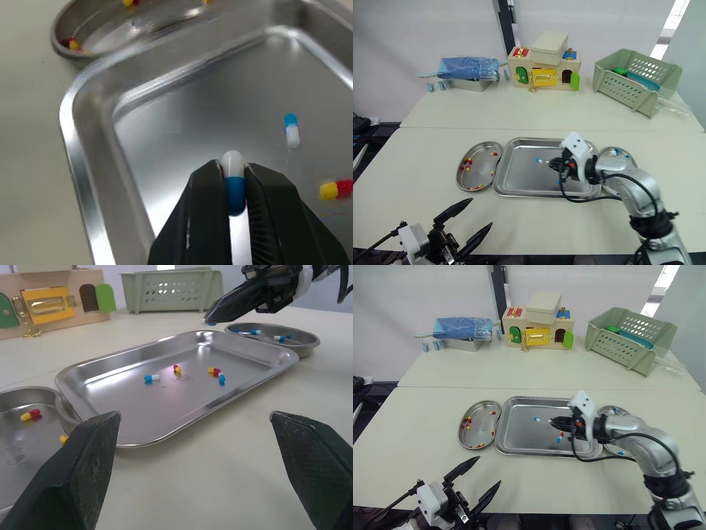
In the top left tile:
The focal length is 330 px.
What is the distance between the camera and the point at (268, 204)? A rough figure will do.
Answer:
3 in
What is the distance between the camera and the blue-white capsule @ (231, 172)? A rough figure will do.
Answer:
4 in
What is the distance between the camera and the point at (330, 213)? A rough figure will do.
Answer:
7 in
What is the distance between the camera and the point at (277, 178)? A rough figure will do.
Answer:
3 in
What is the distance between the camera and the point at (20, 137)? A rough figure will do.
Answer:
10 in
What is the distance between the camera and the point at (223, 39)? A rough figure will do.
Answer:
10 in
